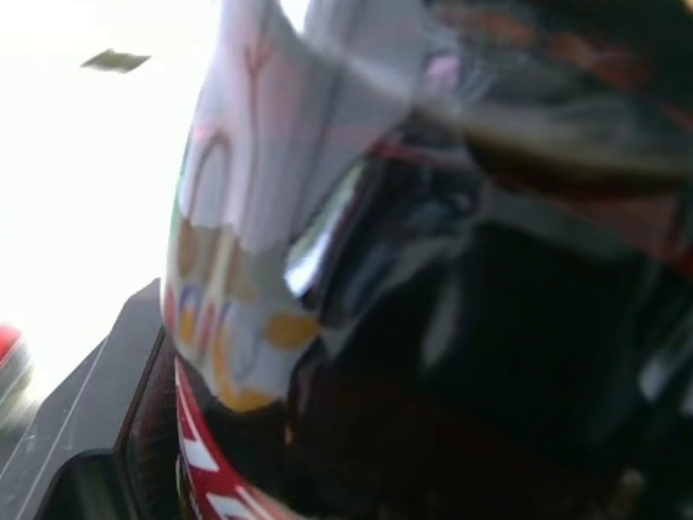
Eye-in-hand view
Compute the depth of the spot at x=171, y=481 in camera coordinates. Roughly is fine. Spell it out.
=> Seven centimetres
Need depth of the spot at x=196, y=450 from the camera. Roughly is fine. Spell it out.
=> Seven centimetres
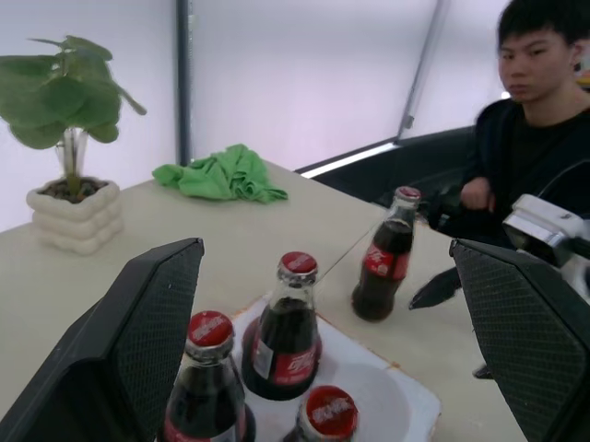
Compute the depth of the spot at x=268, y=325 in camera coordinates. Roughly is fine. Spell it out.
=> Twenty-nine centimetres
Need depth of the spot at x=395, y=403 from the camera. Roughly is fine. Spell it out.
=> Twenty-eight centimetres
